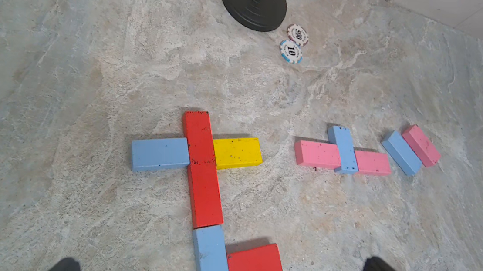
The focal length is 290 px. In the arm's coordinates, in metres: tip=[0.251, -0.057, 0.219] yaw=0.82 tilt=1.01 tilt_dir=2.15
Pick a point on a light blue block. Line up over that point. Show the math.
Light blue block: at (209, 245)
Where the gripper would land: (139, 269)
Error right in the image ≈ 0.063 m
Error up in the image ≈ 0.019 m
Image right, in the arm's axes = (cos(yaw), sin(yaw)) = (cos(0.82), sin(0.82)) = (0.682, 0.731)
Image up, in the arm's axes = (-sin(yaw), cos(yaw)) = (-0.731, 0.682)
Move = error right · image right + error up · image up = 0.063 · (0.682, 0.731) + 0.019 · (-0.731, 0.682) = (0.029, 0.059) m
New position = tip + move = (0.251, -0.057) + (0.029, 0.059) = (0.280, 0.002) m
Length of the move = √(0.029² + 0.059²) = 0.066 m
Lined up before the move (within 0.02 m)? 0.066 ≥ 0.02, so no
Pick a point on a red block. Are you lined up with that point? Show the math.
Red block: at (253, 265)
Where the gripper would land: (139, 269)
Error right in the image ≈ 0.110 m
Error up in the image ≈ 0.003 m
Image right, in the arm's axes = (cos(yaw), sin(yaw)) = (cos(0.82), sin(0.82)) = (0.682, 0.731)
Image up, in the arm's axes = (-sin(yaw), cos(yaw)) = (-0.731, 0.682)
Move = error right · image right + error up · image up = 0.110 · (0.682, 0.731) + 0.003 · (-0.731, 0.682) = (0.073, 0.082) m
New position = tip + move = (0.251, -0.057) + (0.073, 0.082) = (0.324, 0.025) m
Length of the move = √(0.073² + 0.082²) = 0.110 m
Lined up (within 0.02 m)? 0.110 ≥ 0.02, so no
